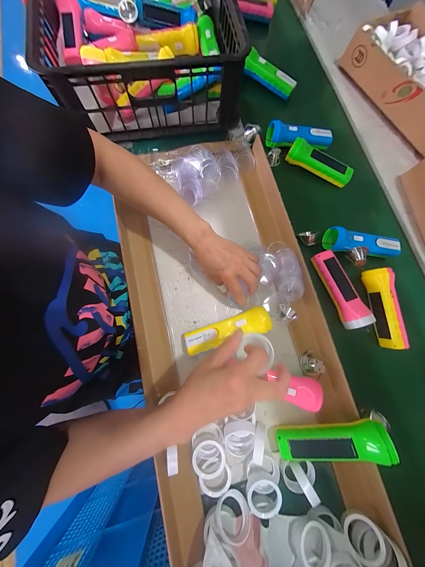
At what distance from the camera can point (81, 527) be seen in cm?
59.1

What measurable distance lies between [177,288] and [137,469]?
0.908m

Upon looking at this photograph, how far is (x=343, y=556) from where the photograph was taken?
273mm

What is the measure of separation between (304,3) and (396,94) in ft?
1.427

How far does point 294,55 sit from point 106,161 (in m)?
0.785

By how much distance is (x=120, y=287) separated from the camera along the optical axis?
0.370 m

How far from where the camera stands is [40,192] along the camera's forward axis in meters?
0.265

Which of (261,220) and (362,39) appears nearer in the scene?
(261,220)

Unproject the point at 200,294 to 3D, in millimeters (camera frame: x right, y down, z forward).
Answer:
(-25, 22, 387)

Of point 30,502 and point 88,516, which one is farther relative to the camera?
point 88,516

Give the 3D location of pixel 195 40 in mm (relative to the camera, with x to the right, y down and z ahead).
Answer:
(-44, -612, 472)

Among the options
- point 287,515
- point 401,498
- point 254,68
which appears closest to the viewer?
point 287,515

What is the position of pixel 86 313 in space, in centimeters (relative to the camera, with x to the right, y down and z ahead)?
(-15.7, 3.7, 23.3)

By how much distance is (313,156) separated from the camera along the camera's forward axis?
0.443 meters

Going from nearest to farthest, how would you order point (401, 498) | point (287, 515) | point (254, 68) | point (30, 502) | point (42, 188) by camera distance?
1. point (30, 502)
2. point (42, 188)
3. point (287, 515)
4. point (401, 498)
5. point (254, 68)

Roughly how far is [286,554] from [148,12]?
1.117m

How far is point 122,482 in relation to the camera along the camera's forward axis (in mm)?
743

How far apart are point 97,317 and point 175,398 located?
14.3 centimetres

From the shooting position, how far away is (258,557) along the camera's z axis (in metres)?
0.279

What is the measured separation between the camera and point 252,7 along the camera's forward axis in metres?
0.534

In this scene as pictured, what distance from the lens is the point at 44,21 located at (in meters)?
0.372

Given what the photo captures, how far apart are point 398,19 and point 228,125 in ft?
1.865

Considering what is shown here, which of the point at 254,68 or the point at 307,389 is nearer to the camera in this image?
the point at 307,389
